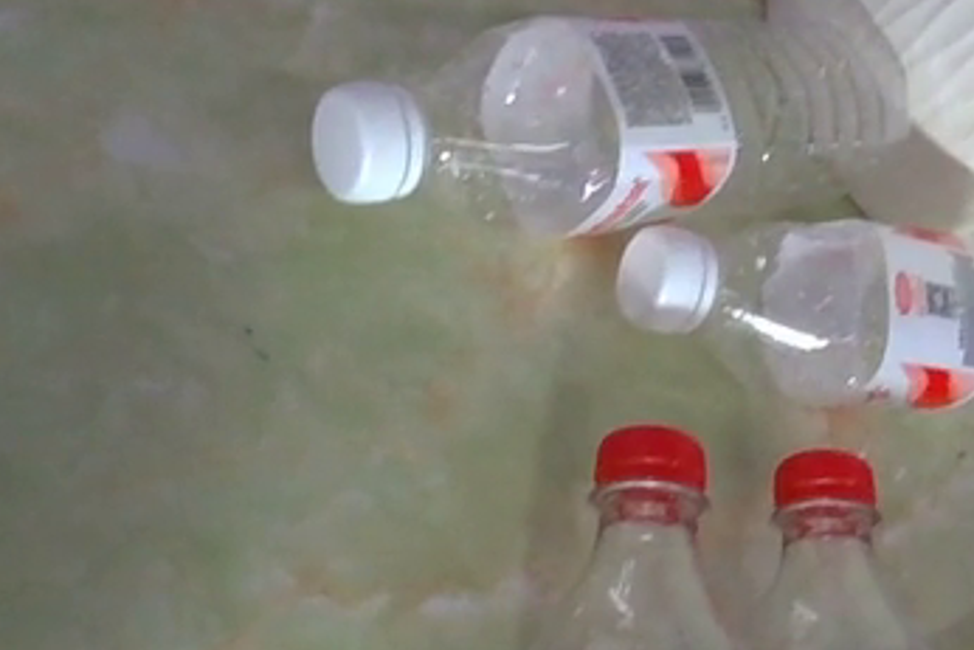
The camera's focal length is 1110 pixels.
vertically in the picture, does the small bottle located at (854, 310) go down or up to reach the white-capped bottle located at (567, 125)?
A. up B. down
A.
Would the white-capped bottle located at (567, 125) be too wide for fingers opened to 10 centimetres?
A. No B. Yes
A.
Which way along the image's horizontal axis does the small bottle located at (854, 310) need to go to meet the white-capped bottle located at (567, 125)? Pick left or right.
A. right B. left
B.
